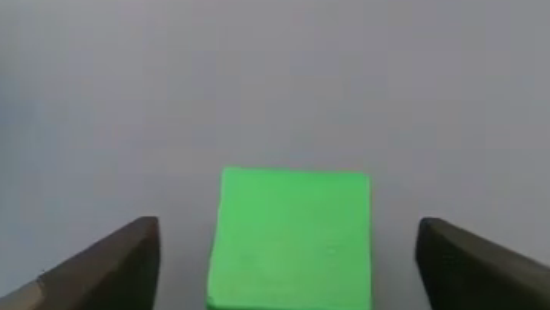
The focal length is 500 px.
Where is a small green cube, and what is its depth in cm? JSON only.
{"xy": [290, 252], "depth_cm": 9.7}
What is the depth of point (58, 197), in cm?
13.9
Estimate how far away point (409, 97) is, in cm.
14.8
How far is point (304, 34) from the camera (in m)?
0.16
